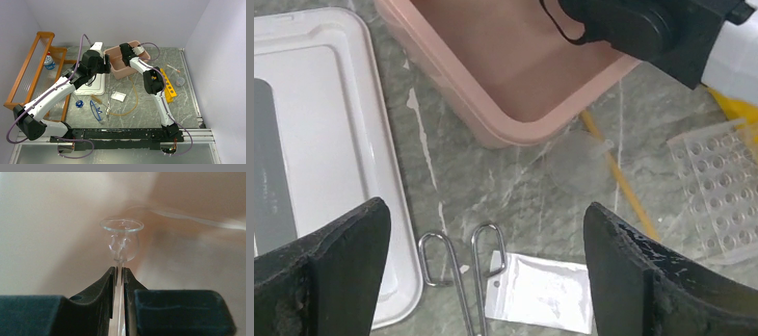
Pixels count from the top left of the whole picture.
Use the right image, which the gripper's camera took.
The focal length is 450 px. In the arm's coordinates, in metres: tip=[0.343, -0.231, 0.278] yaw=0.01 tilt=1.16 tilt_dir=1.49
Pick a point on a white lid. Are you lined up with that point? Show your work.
White lid: pixel (325, 163)
Going straight down, the gripper lands at: (436, 249)
Error right in the picture: about -0.100 m
Error up in the picture: about 0.070 m
Picture right, in the arm's axes = (cos(yaw), sin(yaw)) = (cos(0.01), sin(0.01)) = (1.000, 0.010)
Picture up, in the arm's axes = (-sin(yaw), cos(yaw)) = (-0.010, 1.000)
Move = error right * picture right + error up * picture up = -0.100 * (1.000, 0.010) + 0.070 * (-0.010, 1.000) = (-0.101, 0.069) m
Target = tip + move = (0.343, -0.231) + (-0.101, 0.069) = (0.242, -0.162) m
Distance to move = sqrt((-0.101)^2 + 0.069^2) = 0.122 m
Lined up (within 0.02 m)? 0.122 >= 0.02, so no
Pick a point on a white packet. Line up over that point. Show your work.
White packet: pixel (546, 290)
Going straight down, the gripper lands at: (436, 249)
Error right in the picture: about 0.100 m
Error up in the picture: about -0.035 m
Picture right, in the arm's axes = (cos(yaw), sin(yaw)) = (cos(0.01), sin(0.01)) = (1.000, 0.010)
Picture up, in the arm's axes = (-sin(yaw), cos(yaw)) = (-0.010, 1.000)
Move = error right * picture right + error up * picture up = 0.100 * (1.000, 0.010) + (-0.035) * (-0.010, 1.000) = (0.100, -0.034) m
Target = tip + move = (0.343, -0.231) + (0.100, -0.034) = (0.443, -0.265) m
Distance to move = sqrt(0.100^2 + (-0.034)^2) = 0.106 m
Lined up before the move (within 0.02 m)? 0.106 >= 0.02, so no
